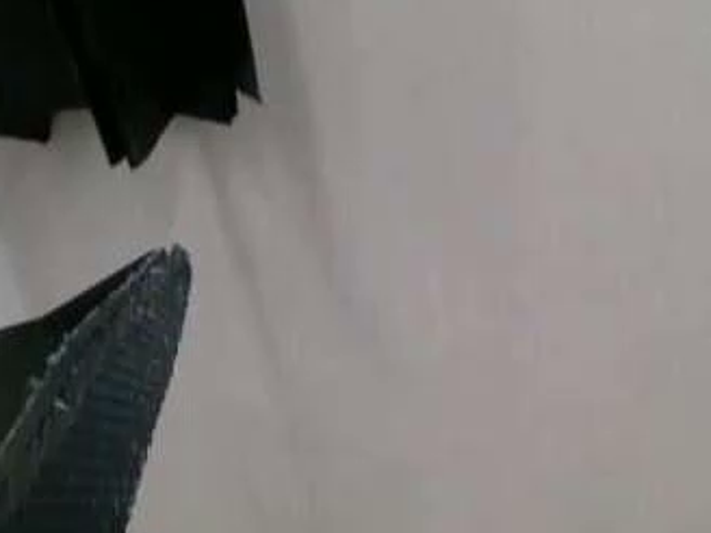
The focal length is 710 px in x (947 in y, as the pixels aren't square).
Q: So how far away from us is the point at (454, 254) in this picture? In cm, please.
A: In camera coordinates, the point at (454, 254) has a depth of 50 cm.
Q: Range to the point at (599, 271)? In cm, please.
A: Looking through the camera, the point at (599, 271) is about 49 cm away.
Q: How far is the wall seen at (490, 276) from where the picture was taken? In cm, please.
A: Seen from the camera, the wall seen at (490, 276) lies at a depth of 50 cm.
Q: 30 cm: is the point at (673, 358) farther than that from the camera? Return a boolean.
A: True
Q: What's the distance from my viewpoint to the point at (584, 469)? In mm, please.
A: Along the camera's viewing axis, the point at (584, 469) is 538 mm out.
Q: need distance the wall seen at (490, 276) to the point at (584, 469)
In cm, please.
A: The 3D distance between the wall seen at (490, 276) and the point at (584, 469) comes to 14 cm.
